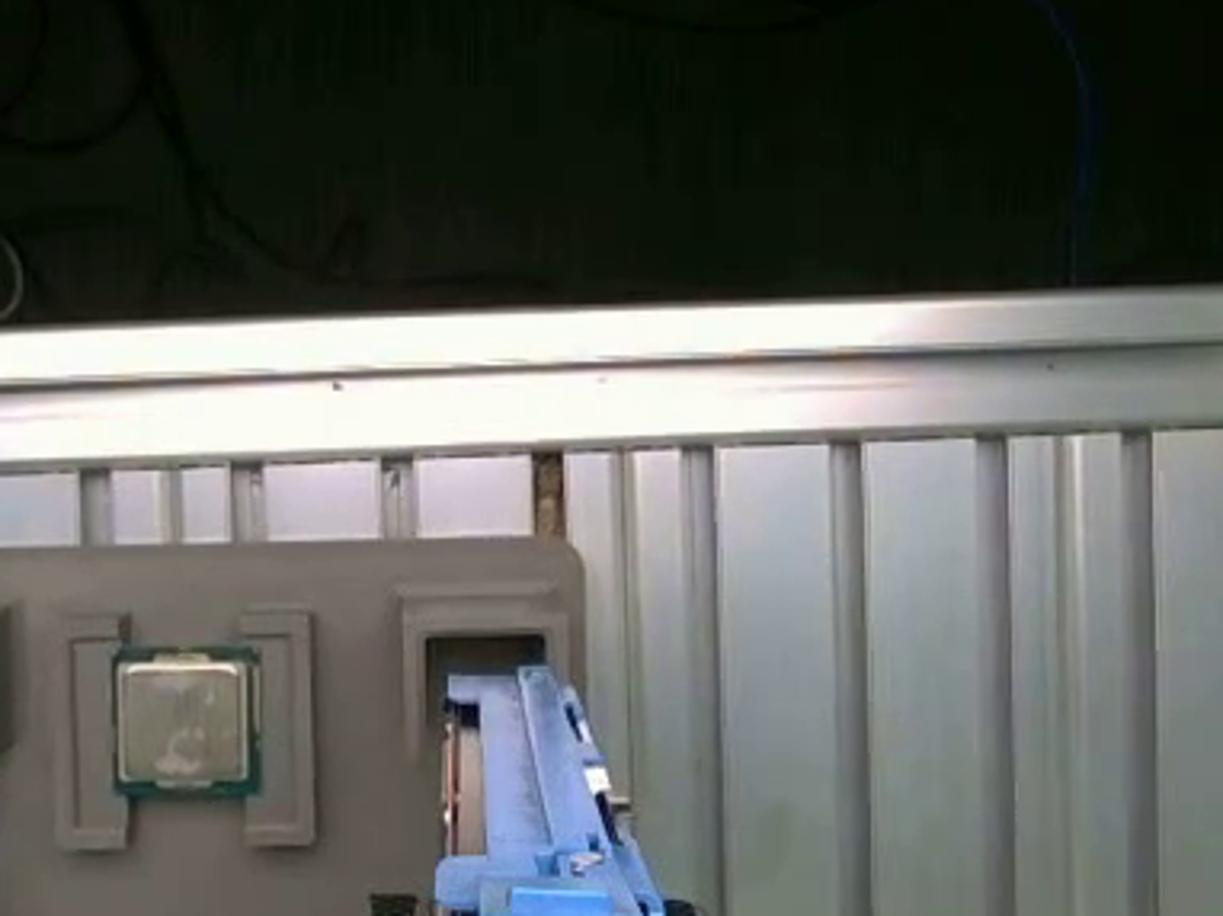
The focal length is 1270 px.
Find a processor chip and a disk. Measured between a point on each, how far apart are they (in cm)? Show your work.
Processor chip: at (190, 722), depth ~ 31.6 cm
Disk: at (542, 783), depth ~ 18.1 cm
Gap in the image plane ~ 8.2 cm
Depth gap = 31.6 - 18.1 = 13.5 cm
Distance = sqrt(gap in the image plane**2 + depth gap**2) = sqrt(8.2**2 + 13.5**2) = 15.8 cm
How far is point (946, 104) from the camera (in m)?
1.169
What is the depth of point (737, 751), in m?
0.341
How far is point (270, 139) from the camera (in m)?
1.152
